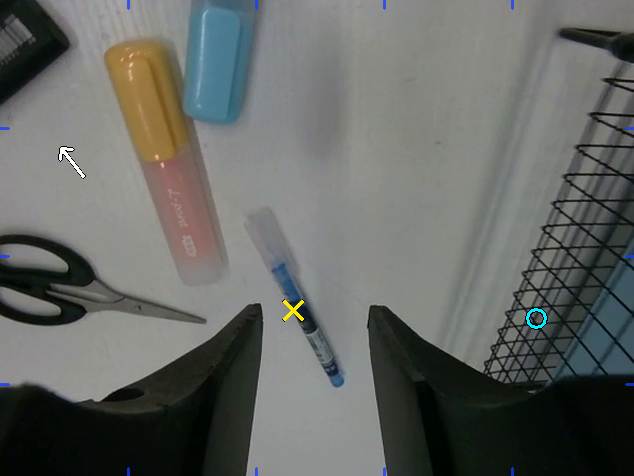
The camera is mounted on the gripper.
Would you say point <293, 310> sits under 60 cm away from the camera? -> Yes
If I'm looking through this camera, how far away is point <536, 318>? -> 27.8 cm
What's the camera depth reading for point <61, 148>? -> 19.2 cm
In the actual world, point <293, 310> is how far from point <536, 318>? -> 16.3 cm
